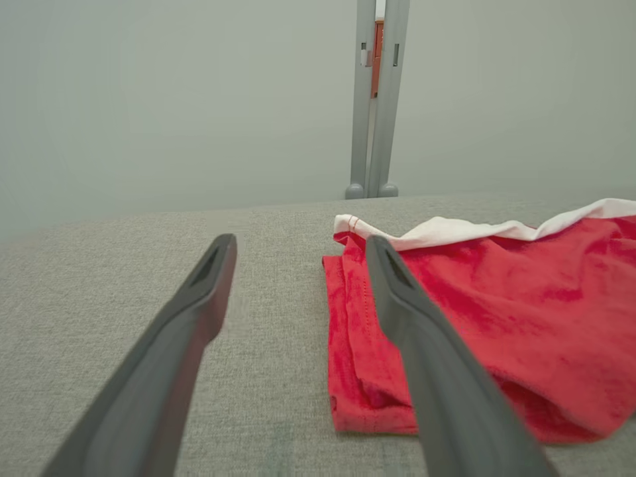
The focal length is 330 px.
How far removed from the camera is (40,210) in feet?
2.038

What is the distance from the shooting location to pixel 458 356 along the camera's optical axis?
6.9 centimetres

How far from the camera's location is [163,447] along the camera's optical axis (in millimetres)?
58

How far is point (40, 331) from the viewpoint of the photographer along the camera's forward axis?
202 mm

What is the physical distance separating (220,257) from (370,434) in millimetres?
119

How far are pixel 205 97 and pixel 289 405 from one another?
1.797 ft

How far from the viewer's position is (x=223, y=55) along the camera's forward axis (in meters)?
0.521

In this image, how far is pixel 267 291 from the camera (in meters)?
0.231

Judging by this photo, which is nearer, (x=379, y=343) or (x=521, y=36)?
(x=379, y=343)

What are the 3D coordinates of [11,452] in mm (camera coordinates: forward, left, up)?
(142, 150, -106)

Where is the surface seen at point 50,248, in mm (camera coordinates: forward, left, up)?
(293, 263, -10)

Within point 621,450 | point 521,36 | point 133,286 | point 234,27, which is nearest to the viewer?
point 621,450

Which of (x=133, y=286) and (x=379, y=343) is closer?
(x=379, y=343)

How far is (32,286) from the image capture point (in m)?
0.242

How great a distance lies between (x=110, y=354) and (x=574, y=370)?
0.237 meters

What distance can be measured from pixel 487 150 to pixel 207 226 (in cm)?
59.6

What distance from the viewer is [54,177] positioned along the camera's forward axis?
0.589 m

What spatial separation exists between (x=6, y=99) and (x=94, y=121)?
0.494 feet

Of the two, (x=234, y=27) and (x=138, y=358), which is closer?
(x=138, y=358)

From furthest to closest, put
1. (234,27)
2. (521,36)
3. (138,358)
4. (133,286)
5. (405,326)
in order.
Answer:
(521,36), (234,27), (133,286), (405,326), (138,358)

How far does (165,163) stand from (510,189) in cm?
72.6

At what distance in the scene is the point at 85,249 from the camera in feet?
0.938

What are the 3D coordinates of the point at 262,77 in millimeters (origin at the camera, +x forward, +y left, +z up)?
(549, 97, 283)
